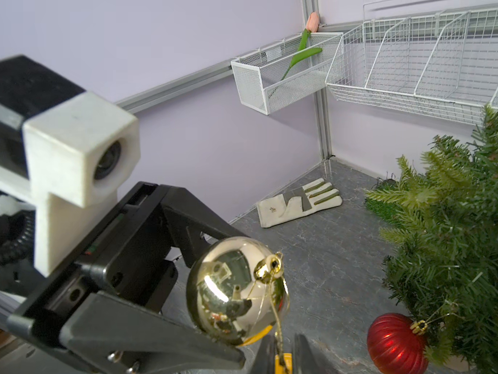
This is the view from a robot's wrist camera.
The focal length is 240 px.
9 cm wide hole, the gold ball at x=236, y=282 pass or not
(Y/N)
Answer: Y
